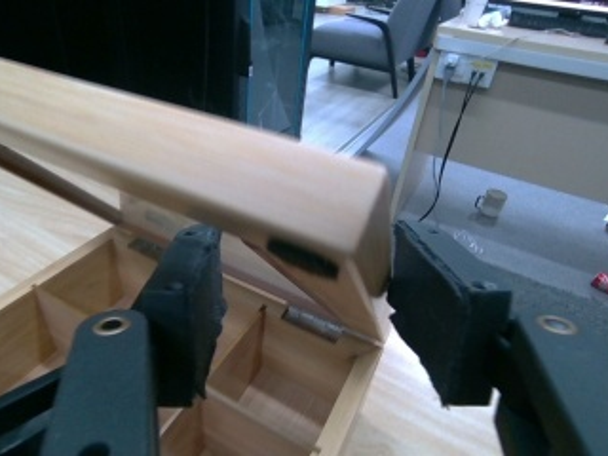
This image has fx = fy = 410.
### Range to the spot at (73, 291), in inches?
11.4

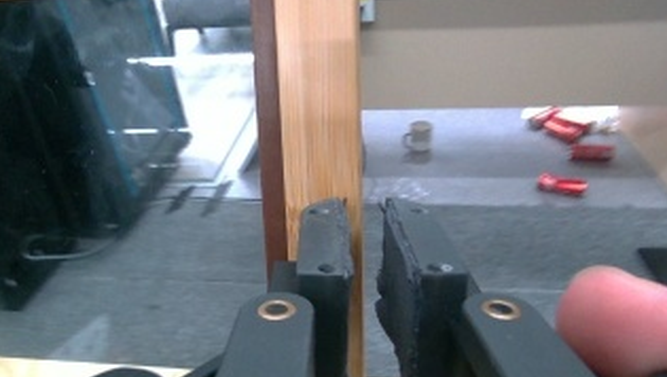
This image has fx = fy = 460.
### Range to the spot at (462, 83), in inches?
54.5

